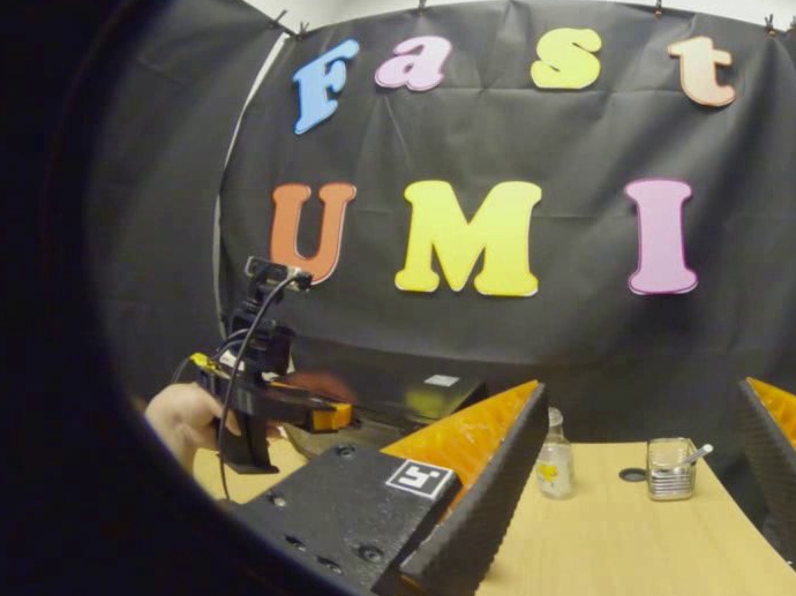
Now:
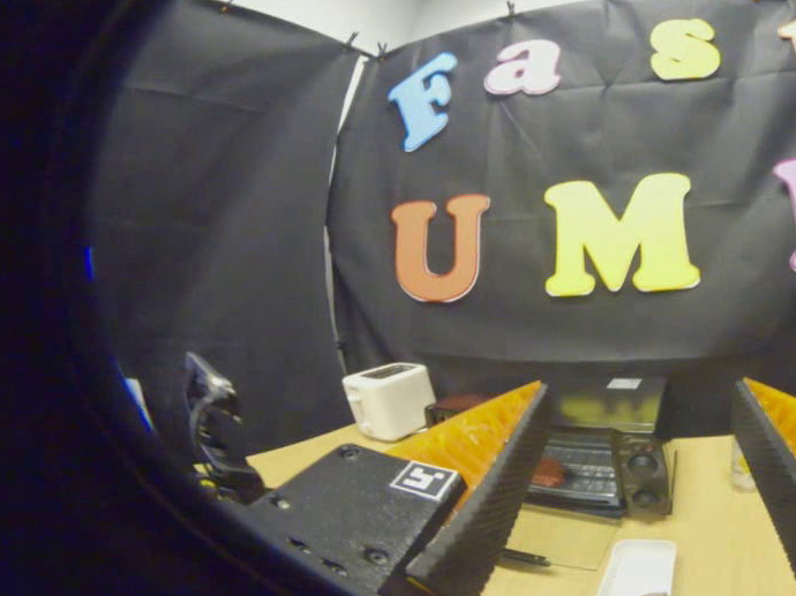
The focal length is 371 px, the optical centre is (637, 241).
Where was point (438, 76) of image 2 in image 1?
[339, 62]
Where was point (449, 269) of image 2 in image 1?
[314, 252]
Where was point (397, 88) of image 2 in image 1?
[302, 69]
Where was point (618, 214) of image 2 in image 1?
[468, 217]
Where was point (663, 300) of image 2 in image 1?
[501, 305]
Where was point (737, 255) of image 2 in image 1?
[577, 269]
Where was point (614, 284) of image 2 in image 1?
[456, 284]
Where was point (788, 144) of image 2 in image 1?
[649, 164]
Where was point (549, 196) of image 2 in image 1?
[409, 192]
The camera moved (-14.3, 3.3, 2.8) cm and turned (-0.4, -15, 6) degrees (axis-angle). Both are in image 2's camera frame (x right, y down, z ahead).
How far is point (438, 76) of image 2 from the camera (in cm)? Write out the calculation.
In image 1: (339, 62)
Lens distortion: too large to triangulate
Depth ~ 94.1 cm
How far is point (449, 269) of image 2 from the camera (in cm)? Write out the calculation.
In image 1: (314, 252)
Lens distortion: too large to triangulate
Depth ~ 86.2 cm
